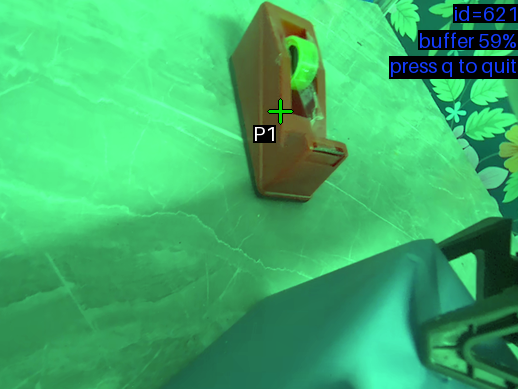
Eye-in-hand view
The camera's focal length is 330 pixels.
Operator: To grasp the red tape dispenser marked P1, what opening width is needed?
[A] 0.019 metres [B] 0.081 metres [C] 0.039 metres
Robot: B
